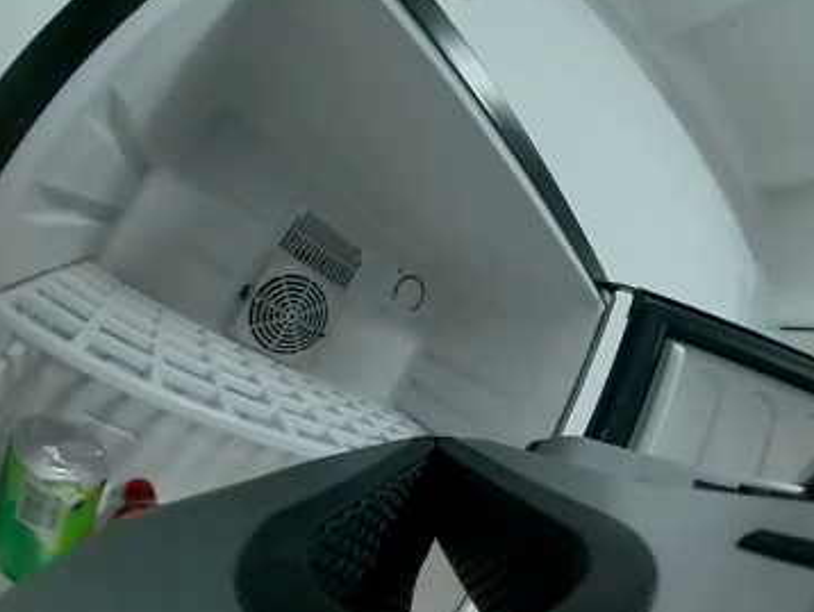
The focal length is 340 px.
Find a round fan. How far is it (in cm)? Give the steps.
Pixel: (287, 312)
Opposite edges: (248, 315), (328, 315)
Span in the image = 328 − 248 = 80 px
Real span ≈ 8.0 cm
Distance = focal length × real span ÷ span in the image = 340 × 8.0 ÷ 80 = 34.0 cm
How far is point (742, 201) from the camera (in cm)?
162.3
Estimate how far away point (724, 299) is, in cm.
140.4
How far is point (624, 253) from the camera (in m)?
0.986
